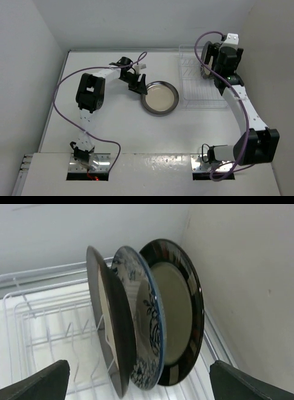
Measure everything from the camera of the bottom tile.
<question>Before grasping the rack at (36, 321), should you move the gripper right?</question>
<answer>no</answer>
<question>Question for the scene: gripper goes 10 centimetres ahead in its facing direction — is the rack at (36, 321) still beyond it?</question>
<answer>yes</answer>
